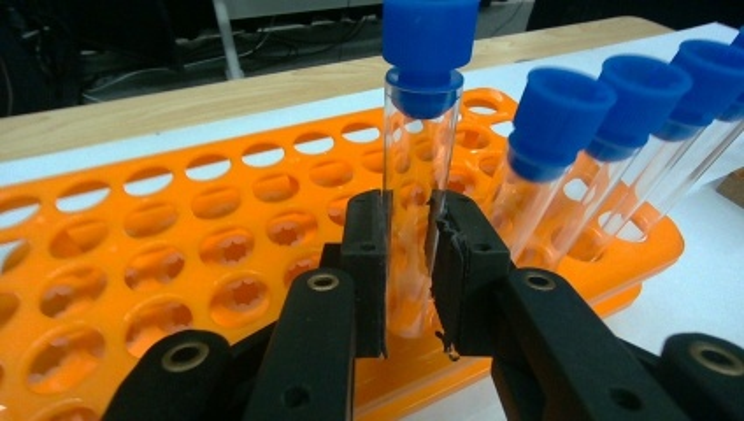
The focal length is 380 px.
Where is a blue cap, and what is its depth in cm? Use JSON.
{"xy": [567, 100], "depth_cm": 6.8}
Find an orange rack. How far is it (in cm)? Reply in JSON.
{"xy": [158, 244], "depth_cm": 12.7}
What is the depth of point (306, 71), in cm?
36.5
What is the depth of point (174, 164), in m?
0.155
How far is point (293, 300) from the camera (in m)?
0.066
